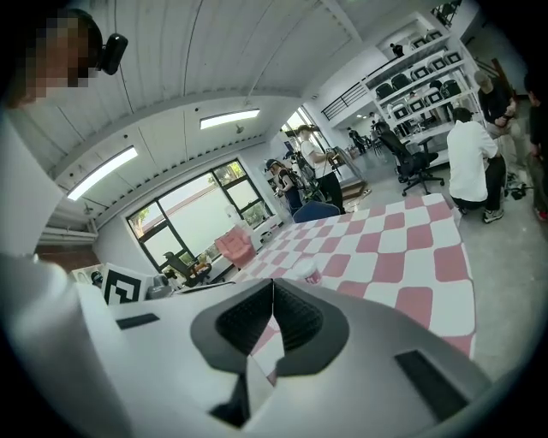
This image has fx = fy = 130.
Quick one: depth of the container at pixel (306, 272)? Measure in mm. 275
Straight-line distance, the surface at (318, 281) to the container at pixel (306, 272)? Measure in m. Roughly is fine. 0.05
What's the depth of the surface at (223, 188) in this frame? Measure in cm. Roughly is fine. 356
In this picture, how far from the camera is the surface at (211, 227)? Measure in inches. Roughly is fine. 129
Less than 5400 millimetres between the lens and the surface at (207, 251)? Yes.
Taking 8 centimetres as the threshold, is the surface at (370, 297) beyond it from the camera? Yes.
